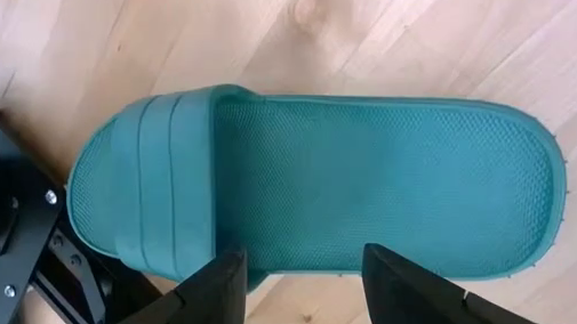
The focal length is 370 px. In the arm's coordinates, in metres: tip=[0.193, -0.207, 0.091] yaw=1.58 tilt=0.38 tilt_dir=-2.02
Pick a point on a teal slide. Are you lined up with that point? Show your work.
Teal slide: at (293, 178)
Going straight down, the gripper lands at: (335, 206)
Error right in the picture: about -0.022 m
Error up in the picture: about 0.013 m
Picture right, in the arm's axes = (cos(yaw), sin(yaw)) = (cos(1.58), sin(1.58)) = (-0.009, 1.000)
Picture up, in the arm's axes = (-sin(yaw), cos(yaw)) = (-1.000, -0.009)
Move = error right * picture right + error up * picture up = -0.022 * (-0.009, 1.000) + 0.013 * (-1.000, -0.009) = (-0.013, -0.022) m
New position = tip + move = (0.193, -0.207) + (-0.013, -0.022) = (0.180, -0.229) m
Length of the move = sqrt((-0.013)^2 + (-0.022)^2) = 0.026 m
Lined up (within 0.02 m)? 0.026 >= 0.02, so no
